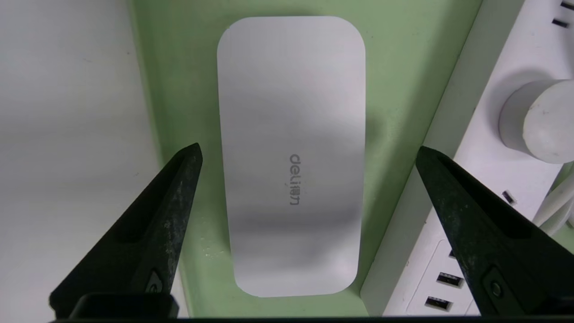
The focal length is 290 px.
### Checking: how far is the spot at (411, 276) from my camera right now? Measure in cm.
Maybe 13.7cm.

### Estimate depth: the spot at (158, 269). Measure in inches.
3.0in from the camera.

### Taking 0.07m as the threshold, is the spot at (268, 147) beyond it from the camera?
yes

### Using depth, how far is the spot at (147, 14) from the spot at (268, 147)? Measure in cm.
About 8.6cm, straight-line.

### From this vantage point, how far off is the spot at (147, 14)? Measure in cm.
Somewhere near 13.4cm.

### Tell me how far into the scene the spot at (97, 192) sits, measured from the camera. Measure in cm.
It's 15.7cm away.

